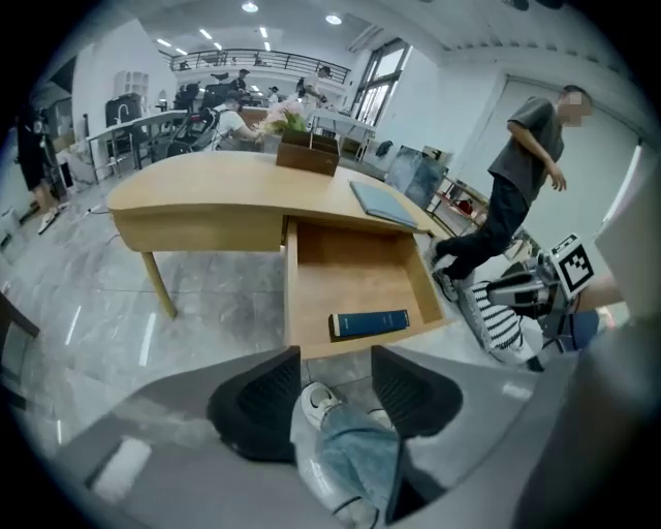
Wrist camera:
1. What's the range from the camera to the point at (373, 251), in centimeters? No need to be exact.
~42 centimeters
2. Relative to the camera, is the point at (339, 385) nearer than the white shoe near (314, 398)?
Nope
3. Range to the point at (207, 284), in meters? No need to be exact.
~0.55 meters
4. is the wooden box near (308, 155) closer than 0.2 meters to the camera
Nope
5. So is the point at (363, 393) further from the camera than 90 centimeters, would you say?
Nope
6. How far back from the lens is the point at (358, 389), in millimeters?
~452 millimeters
